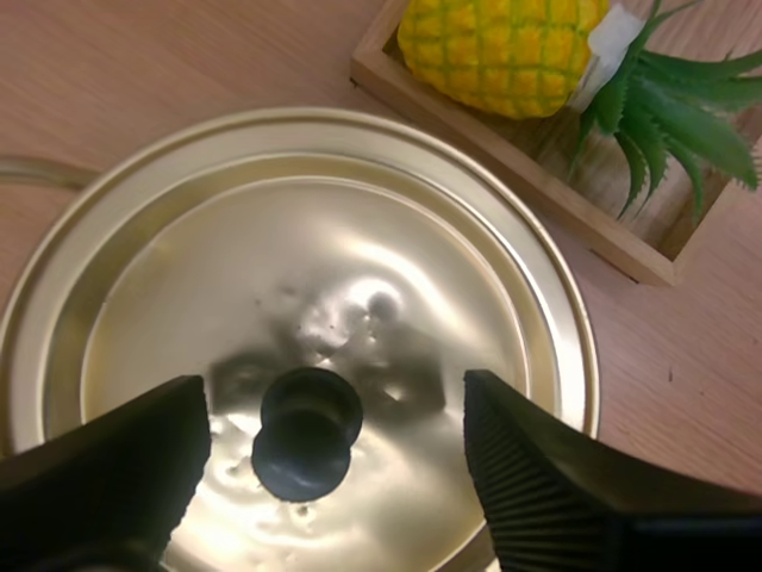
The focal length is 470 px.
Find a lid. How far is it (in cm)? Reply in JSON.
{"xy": [268, 243], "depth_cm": 13.3}
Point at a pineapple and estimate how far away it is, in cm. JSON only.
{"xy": [512, 58], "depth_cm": 14.3}
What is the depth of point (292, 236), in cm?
13.3
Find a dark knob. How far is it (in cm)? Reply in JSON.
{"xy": [305, 440], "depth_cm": 10.6}
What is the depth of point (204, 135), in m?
0.121
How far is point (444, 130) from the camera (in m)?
0.182
